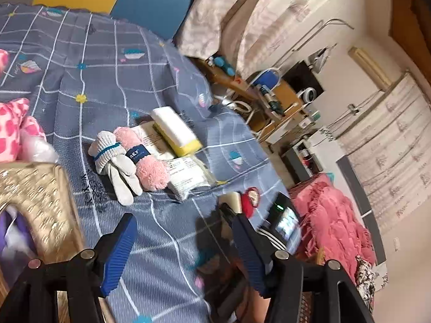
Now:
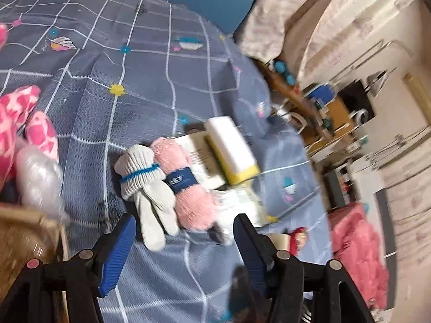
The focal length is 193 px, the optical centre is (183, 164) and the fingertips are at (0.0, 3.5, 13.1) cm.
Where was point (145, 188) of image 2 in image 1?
[113, 159]
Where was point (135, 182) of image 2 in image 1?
[105, 156]
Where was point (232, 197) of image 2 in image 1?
[180, 163]
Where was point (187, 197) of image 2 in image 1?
[144, 164]
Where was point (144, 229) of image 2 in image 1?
[116, 190]
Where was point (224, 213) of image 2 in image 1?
[176, 175]
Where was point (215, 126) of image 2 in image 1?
[159, 114]
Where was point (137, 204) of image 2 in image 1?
[109, 173]
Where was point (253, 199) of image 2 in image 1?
[198, 164]
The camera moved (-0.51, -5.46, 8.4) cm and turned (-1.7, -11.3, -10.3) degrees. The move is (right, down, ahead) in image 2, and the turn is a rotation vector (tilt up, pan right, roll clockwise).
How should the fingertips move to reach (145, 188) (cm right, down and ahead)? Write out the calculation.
In image 1: (113, 159)
Lens distortion: small
Without the rotation = (113, 159) rotated by (1.7, 11.3, 10.3) degrees = (156, 145)
Shift in y = 145 - 188 = -43 px
Pixels from centre = 145 - 164 = -19 px
Depth = (focal length * move down - pixels from centre * move ahead) / shift = (193 * (-5.46) - (-19) * 8.4) / (-43) = (-1053.78 - (-159.6)) / (-43) = -894.18 / (-43) = 20.8 cm
Right of the camera = (x - centre x) * depth / focal length = (145 - 183) * 20.8 / 193 = -4.1 cm
Down from the camera = (y - centre y) * depth / focal length = (188 - 164) * 20.8 / 193 = 2.6 cm
From the fingertips = (right, down, depth) - fingertips = (-4.1, 2.6, 20.8) - (0.0, 3.5, 13.1) = (-4.1, -0.9, 7.7) cm
Between the fingers? no
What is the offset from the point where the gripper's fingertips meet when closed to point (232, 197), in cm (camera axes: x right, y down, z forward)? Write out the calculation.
In image 1: (180, 163)
Lens distortion: small
Without the rotation = (180, 163) rotated by (1.7, 11.3, 10.3) degrees = (219, 160)
Shift in y = 160 - 197 = -37 px
Pixels from centre = 160 - 164 = -4 px
Depth = (focal length * move down - pixels from centre * move ahead) / shift = (193 * (-5.46) - (-4) * 8.4) / (-37) = (-1053.78 - (-33.6)) / (-37) = -1020.18 / (-37) = 27.6 cm
Right of the camera ≈ 7.2 cm
Down from the camera ≈ 4.8 cm
From the fingertips = (right, down, depth) - fingertips = (7.2, 4.8, 27.6) - (0.0, 3.5, 13.1) = (7.2, 1.3, 14.5) cm
Between the fingers? no
